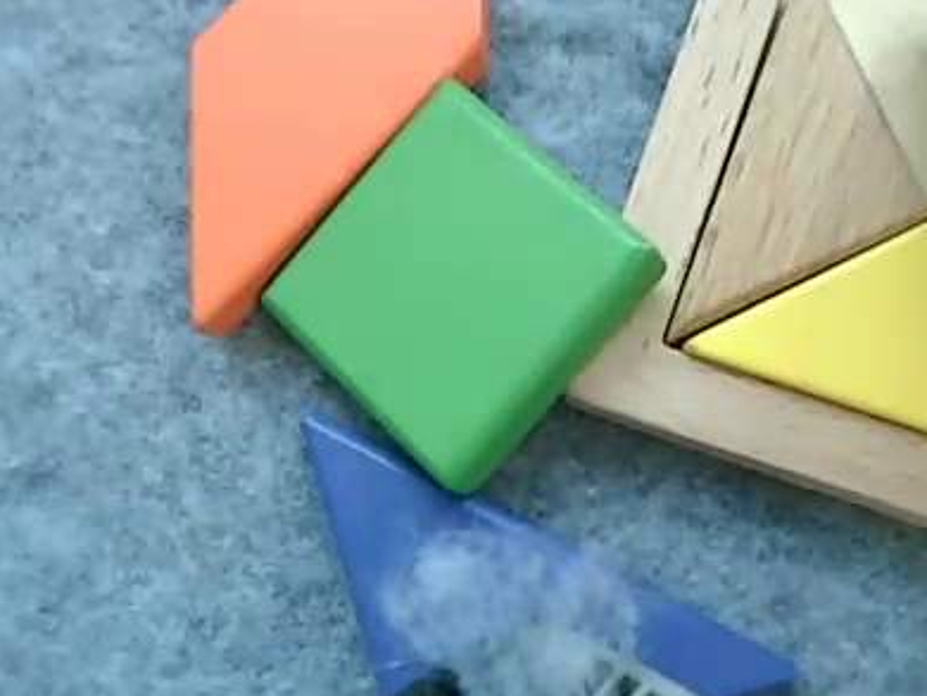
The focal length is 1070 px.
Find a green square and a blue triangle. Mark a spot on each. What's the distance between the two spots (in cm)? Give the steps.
Green square: at (469, 276), depth ≈ 11.9 cm
Blue triangle: at (383, 507), depth ≈ 12.4 cm
Gap across the image ≈ 2.8 cm
Depth gap = 12.4 - 11.9 = 0.5 cm
Distance = √(gap across the image² + depth gap²) = √(2.8² + 0.5²) = 2.8 cm
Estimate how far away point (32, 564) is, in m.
0.132
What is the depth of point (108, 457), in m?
0.133
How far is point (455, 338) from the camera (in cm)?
11.9
